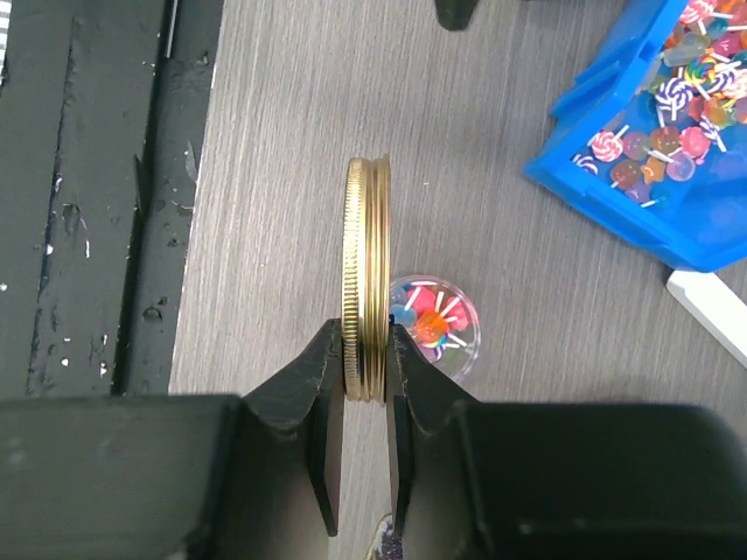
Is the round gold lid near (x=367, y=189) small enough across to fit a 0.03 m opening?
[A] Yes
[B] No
A
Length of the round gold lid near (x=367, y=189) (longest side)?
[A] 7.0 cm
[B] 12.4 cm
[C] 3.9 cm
A
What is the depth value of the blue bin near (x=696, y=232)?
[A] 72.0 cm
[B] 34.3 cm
B
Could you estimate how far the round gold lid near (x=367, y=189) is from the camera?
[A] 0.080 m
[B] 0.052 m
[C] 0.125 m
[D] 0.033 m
C
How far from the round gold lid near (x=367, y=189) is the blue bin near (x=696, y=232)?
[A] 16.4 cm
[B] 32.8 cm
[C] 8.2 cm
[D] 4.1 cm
B
